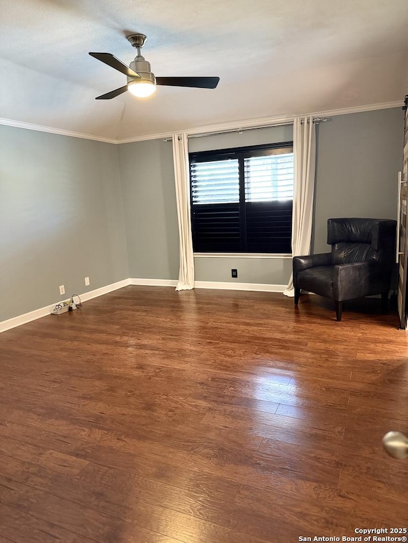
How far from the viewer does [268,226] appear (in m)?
5.30

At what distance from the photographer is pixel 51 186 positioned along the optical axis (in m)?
4.89

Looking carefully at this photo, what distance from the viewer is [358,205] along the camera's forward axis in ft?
15.6

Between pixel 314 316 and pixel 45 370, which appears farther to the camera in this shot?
pixel 314 316

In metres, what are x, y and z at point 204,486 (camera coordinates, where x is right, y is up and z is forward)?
(0.00, -1.09, 1.79)

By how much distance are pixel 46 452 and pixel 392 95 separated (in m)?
4.96

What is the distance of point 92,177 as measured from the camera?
558 centimetres

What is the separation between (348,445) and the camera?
79.0 inches

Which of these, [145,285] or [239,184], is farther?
[145,285]

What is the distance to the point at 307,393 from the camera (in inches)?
101

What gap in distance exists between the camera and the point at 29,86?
3.87 m

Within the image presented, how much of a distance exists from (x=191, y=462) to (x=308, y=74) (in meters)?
4.03

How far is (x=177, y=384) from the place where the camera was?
2801 millimetres

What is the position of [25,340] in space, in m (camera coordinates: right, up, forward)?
(-2.02, -0.78, 3.97)

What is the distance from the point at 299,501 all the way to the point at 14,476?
4.97 feet

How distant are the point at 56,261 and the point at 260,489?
4201 mm

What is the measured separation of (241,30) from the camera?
2.96 metres

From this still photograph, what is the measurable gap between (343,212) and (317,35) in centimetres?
237

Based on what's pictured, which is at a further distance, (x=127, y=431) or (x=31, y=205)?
(x=31, y=205)

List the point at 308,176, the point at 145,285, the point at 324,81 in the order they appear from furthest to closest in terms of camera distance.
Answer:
the point at 145,285
the point at 308,176
the point at 324,81

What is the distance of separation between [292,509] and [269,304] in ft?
10.7

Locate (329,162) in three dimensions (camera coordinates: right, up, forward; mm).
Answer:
(1710, 1488, 4809)

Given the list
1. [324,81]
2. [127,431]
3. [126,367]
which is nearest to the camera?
[127,431]
